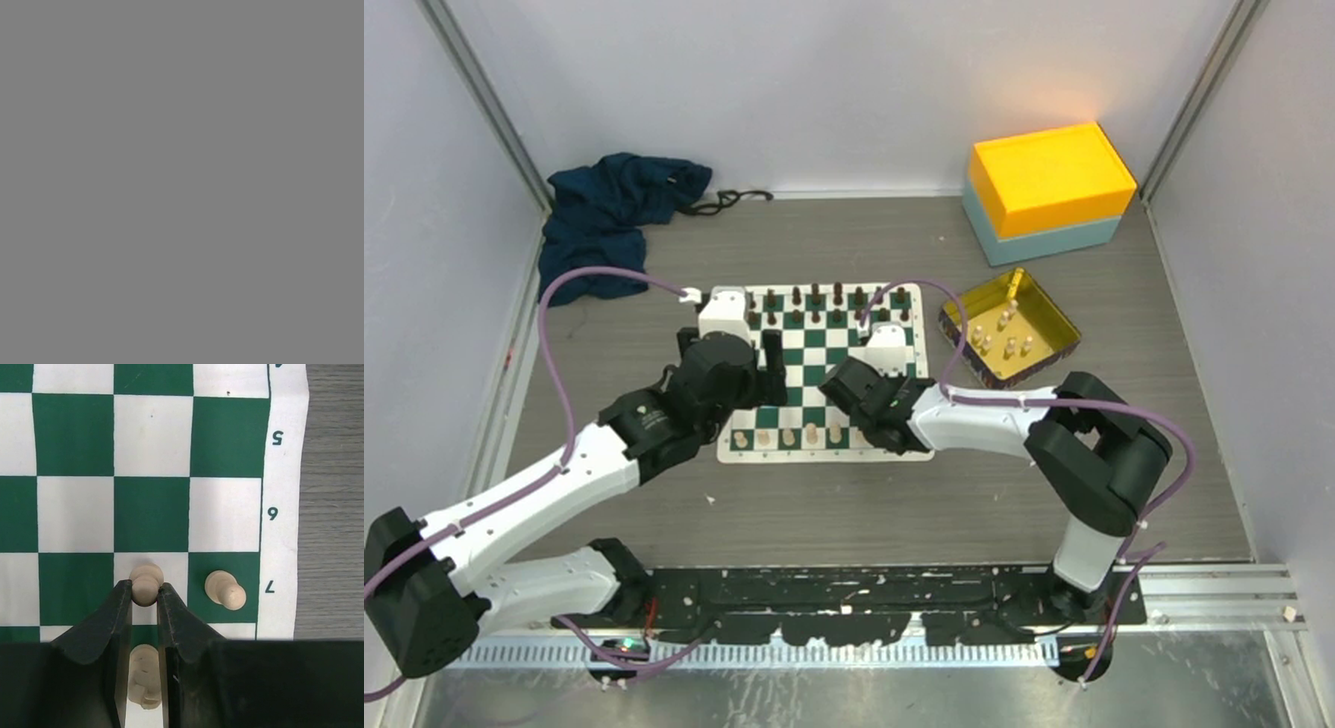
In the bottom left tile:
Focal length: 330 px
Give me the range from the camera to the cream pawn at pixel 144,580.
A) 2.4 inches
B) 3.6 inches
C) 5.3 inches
C) 5.3 inches
